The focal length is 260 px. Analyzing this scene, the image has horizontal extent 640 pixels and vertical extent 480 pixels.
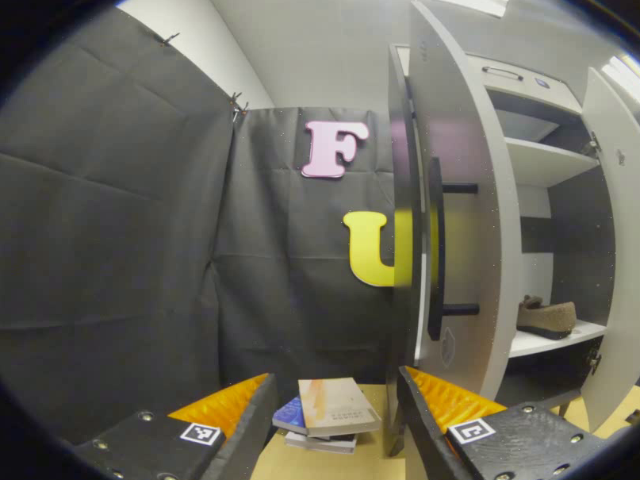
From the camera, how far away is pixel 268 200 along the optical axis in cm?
110.0

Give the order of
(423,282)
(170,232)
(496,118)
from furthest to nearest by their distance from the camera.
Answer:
1. (170,232)
2. (423,282)
3. (496,118)

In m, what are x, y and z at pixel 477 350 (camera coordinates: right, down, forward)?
(0.118, 0.094, 0.147)

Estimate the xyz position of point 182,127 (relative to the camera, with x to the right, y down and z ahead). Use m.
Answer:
(-0.572, -0.530, 0.839)

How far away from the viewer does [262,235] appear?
1065mm

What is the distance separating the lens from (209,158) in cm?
102.4

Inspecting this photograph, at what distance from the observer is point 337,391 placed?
0.64 meters

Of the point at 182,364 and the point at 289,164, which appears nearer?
the point at 182,364

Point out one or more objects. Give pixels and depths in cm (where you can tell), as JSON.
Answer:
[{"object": "brown shoe", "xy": [546, 316]}, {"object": "shoe cabinet", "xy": [534, 156], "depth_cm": 41.0}]

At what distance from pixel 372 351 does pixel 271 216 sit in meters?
0.79

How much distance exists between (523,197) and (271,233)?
978mm

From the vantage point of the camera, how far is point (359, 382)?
928 mm

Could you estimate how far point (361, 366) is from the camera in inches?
37.24

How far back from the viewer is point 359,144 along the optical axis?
1.15 metres

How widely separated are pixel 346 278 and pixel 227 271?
502 millimetres

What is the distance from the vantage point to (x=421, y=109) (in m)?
0.36

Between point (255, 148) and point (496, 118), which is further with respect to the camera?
point (255, 148)

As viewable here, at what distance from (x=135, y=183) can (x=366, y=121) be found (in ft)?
3.63
